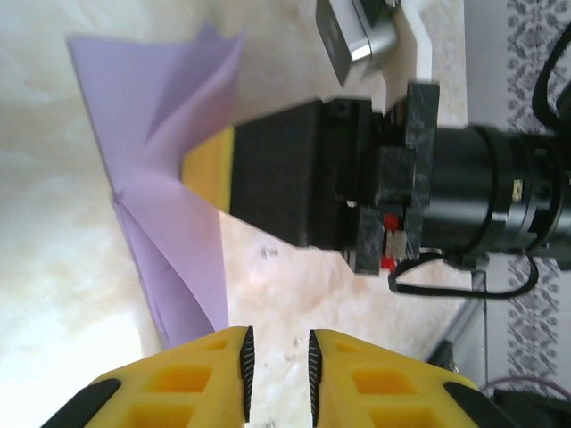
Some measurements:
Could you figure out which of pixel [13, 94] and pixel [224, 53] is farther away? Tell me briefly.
That would be pixel [224, 53].
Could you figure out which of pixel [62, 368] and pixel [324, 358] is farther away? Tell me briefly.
That would be pixel [62, 368].
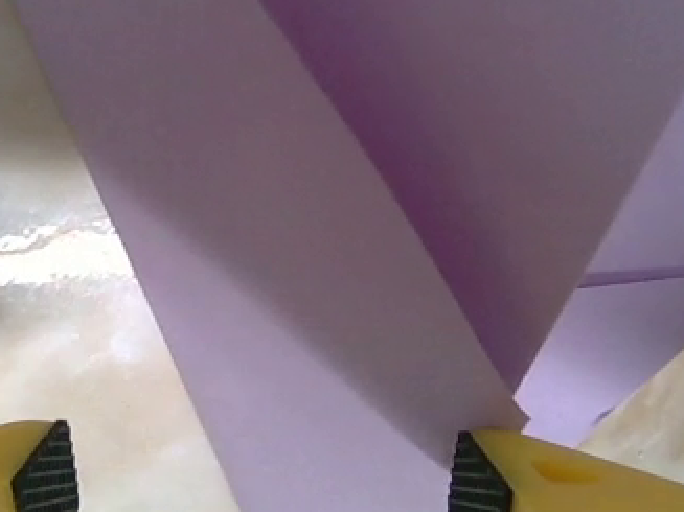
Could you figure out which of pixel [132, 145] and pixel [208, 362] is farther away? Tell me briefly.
That would be pixel [208, 362].
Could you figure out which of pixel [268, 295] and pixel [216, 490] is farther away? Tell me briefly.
That would be pixel [216, 490].
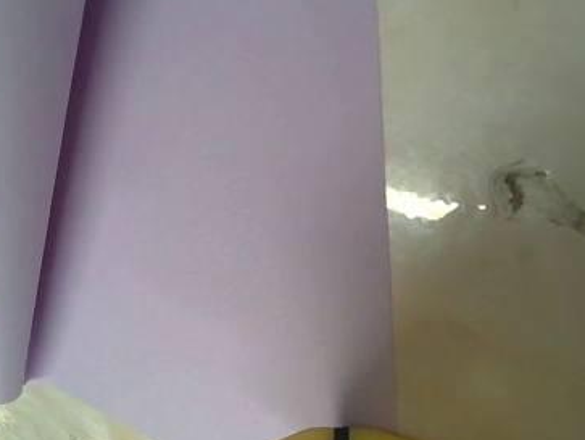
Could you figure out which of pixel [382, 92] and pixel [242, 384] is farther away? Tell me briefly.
That would be pixel [242, 384].
